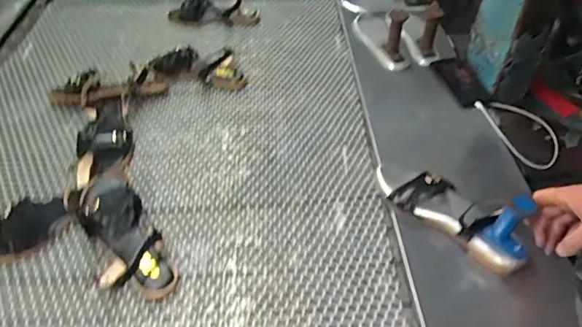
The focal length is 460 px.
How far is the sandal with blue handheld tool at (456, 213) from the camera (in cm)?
67.9
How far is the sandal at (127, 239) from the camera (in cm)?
71.4
